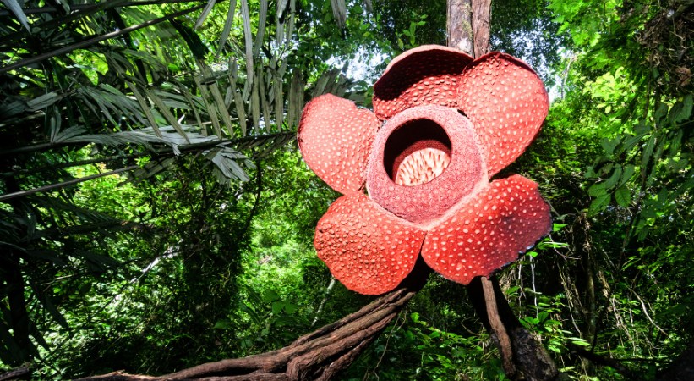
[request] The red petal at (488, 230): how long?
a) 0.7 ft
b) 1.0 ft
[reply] b) 1.0 ft
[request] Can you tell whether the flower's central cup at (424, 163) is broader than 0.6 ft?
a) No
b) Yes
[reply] b) Yes
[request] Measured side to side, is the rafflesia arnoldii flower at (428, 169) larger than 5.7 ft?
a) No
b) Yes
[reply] a) No
